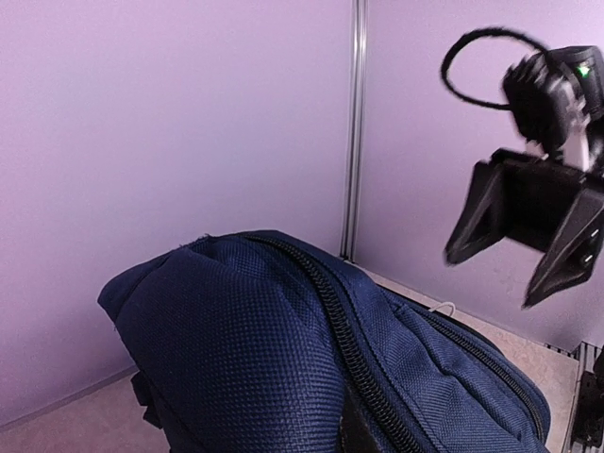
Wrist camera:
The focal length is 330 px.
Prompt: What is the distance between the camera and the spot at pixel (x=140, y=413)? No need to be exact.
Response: The depth is 46 centimetres.

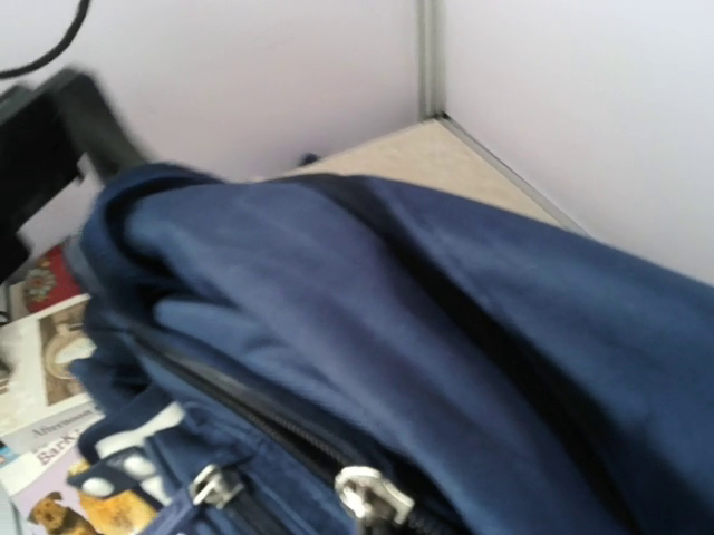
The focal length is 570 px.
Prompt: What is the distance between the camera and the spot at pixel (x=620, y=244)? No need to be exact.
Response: The depth is 68 centimetres.

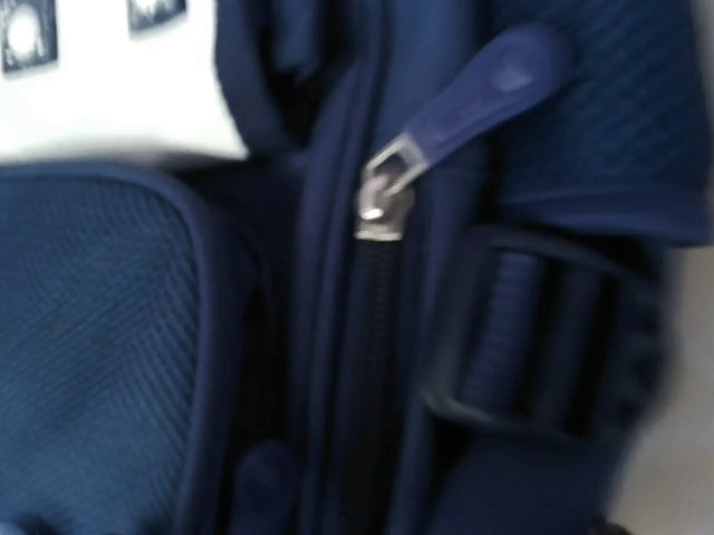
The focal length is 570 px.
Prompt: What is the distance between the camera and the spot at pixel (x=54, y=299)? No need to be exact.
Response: The depth is 14 centimetres.

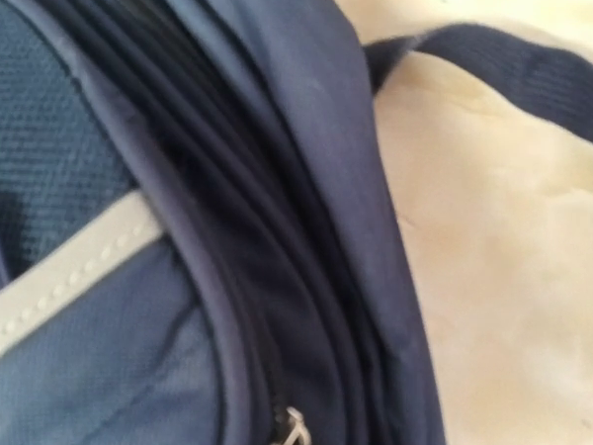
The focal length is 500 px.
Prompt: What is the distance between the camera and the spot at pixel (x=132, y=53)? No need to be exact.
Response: The depth is 13 centimetres.

